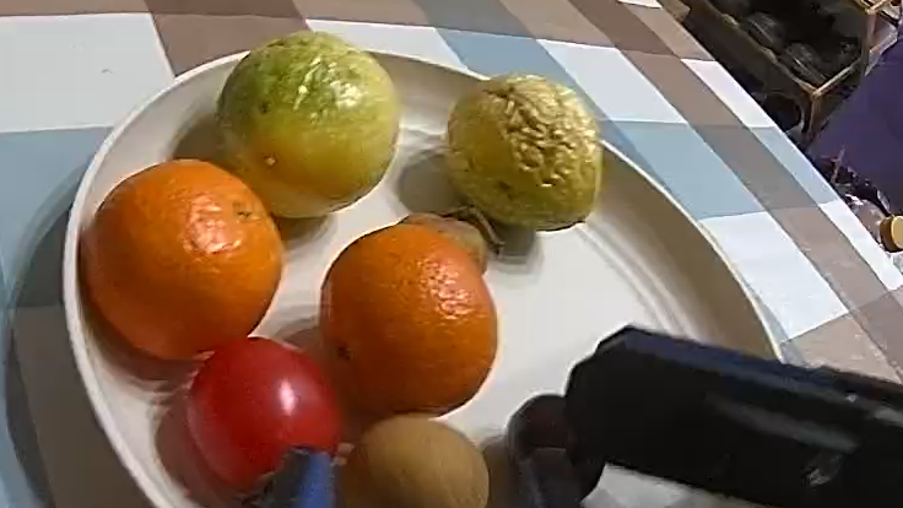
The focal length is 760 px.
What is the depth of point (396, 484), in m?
0.156
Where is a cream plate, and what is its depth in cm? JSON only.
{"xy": [643, 290], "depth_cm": 28.2}
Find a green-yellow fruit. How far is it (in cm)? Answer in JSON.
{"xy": [308, 124], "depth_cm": 20.1}
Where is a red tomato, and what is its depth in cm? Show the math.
Position in the image: (261, 410)
Opposite edges: (191, 447), (323, 374)
Size in pixels = sqrt((323 - 191)^2 + (447 - 374)^2) = 151 px
Real size: about 3.3 cm
Depth = focal length * real size / size in pixels = 760 * 3.3 / 151 = 16.6 cm
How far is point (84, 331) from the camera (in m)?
0.151
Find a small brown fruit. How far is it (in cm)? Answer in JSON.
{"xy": [417, 479], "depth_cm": 15.6}
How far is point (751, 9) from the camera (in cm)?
173.3
